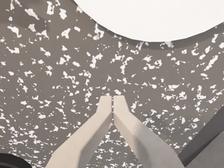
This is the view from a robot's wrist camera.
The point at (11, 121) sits 25.1 cm from the camera.
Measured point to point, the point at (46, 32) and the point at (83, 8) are 5.6 cm apart.
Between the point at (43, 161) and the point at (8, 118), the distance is 11.3 cm.
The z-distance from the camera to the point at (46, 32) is 18.0 cm.
